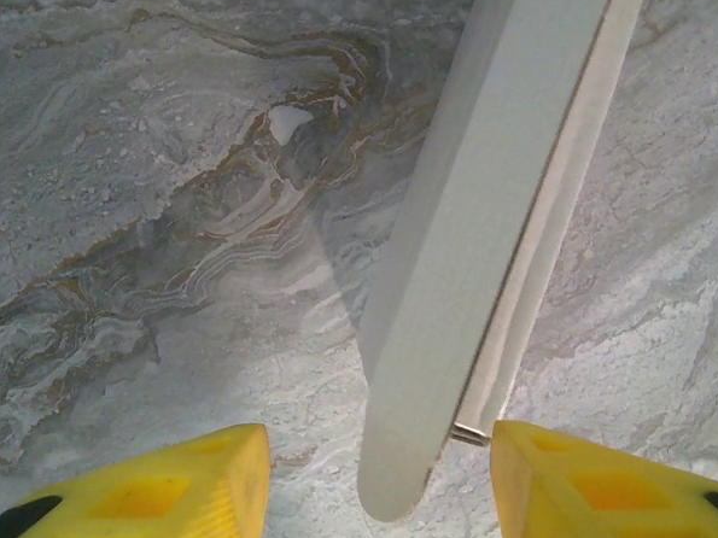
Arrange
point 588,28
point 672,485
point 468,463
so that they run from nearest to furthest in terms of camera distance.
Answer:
1. point 672,485
2. point 588,28
3. point 468,463

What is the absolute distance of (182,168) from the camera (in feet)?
0.78

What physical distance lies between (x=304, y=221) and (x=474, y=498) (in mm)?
163

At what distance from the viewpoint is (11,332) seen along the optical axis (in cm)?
23.7

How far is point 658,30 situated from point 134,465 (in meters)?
0.29

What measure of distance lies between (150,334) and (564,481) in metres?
0.22

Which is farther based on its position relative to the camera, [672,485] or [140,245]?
[140,245]

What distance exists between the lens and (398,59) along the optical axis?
237 millimetres

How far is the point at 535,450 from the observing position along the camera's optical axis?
0.247 ft

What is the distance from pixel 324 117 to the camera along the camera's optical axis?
237 millimetres

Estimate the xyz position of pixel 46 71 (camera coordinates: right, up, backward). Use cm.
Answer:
(-15.6, 9.8, -23.8)

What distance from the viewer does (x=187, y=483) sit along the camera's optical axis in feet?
0.23

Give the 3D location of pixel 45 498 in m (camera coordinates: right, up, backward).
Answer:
(-0.043, -0.032, -0.065)

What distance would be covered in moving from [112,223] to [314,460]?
154 millimetres

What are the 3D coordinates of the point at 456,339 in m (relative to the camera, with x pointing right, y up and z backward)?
(0.019, -0.014, -0.093)

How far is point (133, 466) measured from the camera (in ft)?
0.24

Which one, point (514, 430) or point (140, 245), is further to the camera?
point (140, 245)

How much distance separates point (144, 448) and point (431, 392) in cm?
19.8

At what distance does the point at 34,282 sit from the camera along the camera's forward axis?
0.24 metres

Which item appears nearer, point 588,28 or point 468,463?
point 588,28

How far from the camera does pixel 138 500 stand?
0.238 ft

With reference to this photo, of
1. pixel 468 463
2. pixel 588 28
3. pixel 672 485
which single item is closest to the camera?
pixel 672 485
